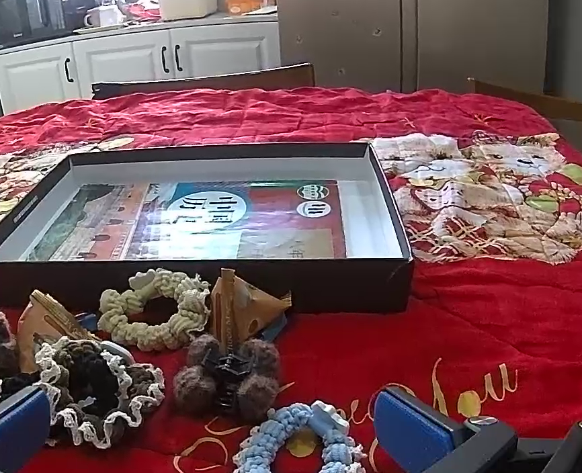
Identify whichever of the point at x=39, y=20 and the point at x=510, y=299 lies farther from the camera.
The point at x=39, y=20 sits farther back.
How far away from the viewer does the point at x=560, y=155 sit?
I'd estimate 21.7 in.
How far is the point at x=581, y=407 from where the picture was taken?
9.5 in from the camera.
